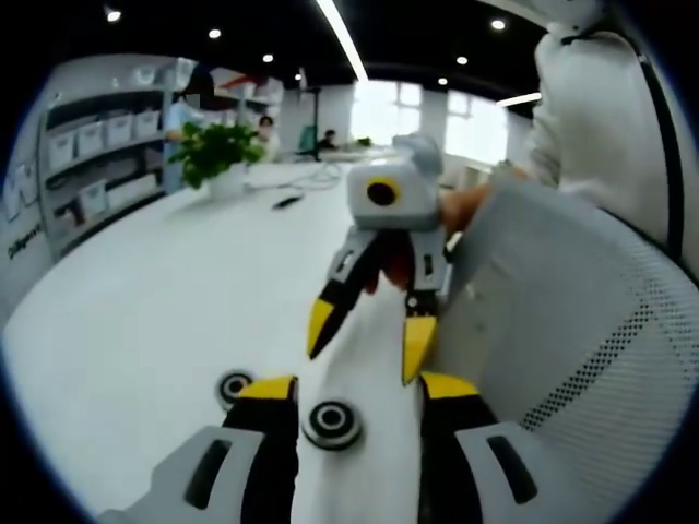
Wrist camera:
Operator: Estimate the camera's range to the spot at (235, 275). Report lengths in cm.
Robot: Approximately 31.6 centimetres.
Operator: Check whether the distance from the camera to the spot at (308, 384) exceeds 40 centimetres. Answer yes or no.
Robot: No
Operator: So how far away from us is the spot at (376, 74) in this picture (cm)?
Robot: Roughly 374.3 centimetres from the viewpoint.
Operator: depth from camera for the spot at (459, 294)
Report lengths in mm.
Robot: 241 millimetres, roughly.
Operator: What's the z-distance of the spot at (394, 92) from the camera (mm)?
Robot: Roughly 3884 millimetres from the viewpoint.
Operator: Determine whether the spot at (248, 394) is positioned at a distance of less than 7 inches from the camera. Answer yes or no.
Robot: Yes
